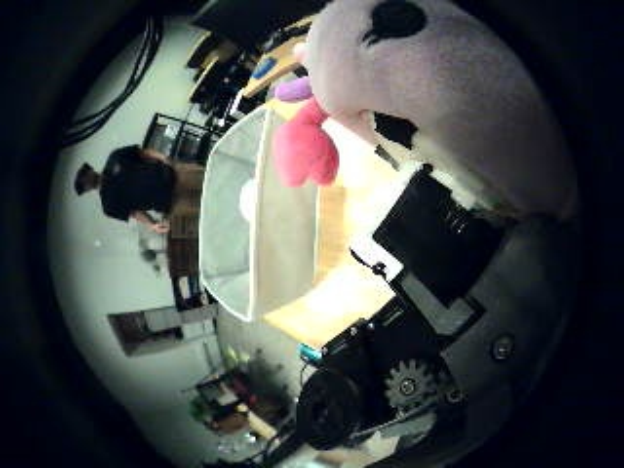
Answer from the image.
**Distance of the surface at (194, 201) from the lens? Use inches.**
Around 32.2 inches.

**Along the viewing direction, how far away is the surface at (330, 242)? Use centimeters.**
Around 29.2 centimeters.

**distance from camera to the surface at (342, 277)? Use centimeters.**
Around 27.7 centimeters.

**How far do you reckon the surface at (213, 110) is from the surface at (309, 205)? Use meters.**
Around 2.421 meters.

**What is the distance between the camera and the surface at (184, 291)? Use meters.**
Around 1.661 meters.

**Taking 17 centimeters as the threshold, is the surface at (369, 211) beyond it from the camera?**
Yep.

